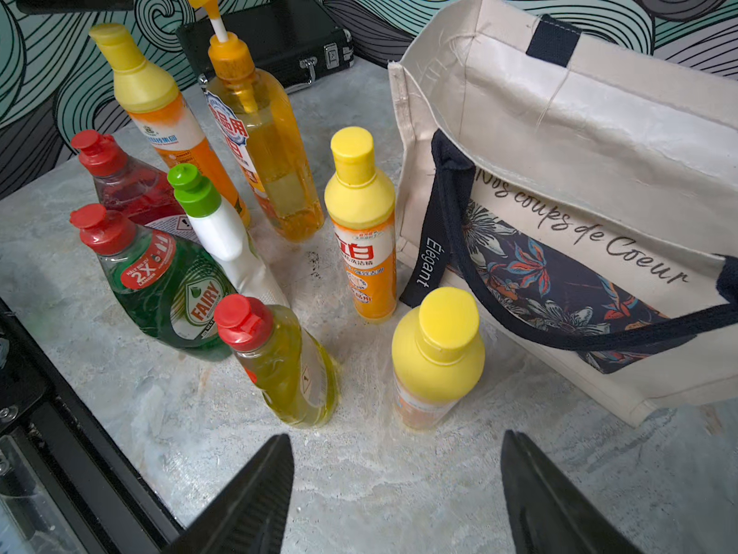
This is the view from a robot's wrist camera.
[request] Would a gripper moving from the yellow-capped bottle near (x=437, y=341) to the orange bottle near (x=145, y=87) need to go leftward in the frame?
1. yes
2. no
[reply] 1
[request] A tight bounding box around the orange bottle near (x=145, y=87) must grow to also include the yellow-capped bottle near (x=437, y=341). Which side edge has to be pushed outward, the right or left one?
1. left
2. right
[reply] 2
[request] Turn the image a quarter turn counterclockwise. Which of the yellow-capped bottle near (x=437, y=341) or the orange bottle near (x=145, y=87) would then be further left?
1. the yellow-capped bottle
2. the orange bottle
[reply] 2
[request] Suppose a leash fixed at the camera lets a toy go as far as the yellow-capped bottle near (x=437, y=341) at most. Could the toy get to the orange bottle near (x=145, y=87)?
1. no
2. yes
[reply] 1
